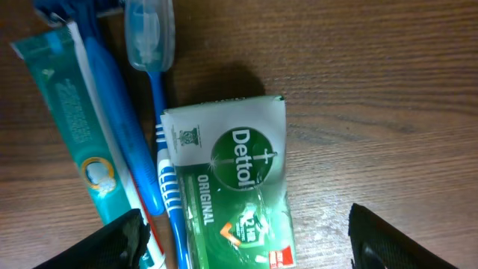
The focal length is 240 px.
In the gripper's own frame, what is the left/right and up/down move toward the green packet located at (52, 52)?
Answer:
left by 85 mm, then up by 59 mm
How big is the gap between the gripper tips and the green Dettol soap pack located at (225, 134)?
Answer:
36 mm
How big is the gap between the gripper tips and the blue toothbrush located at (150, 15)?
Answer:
91 mm
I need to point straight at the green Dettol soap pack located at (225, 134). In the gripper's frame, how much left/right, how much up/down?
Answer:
left by 5 mm, then up by 28 mm
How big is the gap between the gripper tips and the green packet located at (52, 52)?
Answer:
113 mm
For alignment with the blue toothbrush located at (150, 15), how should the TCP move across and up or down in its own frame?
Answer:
left by 36 mm, then up by 74 mm
